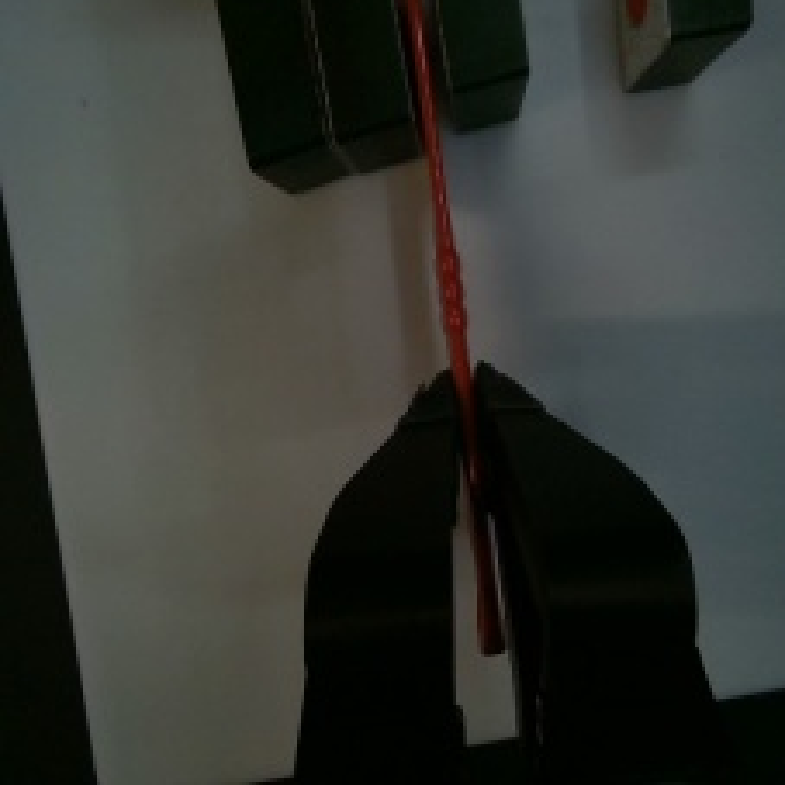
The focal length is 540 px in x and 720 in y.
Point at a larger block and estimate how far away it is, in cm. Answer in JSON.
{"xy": [264, 25], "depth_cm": 12.8}
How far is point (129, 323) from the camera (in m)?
0.17
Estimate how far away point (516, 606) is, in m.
0.11
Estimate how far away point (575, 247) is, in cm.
16.6
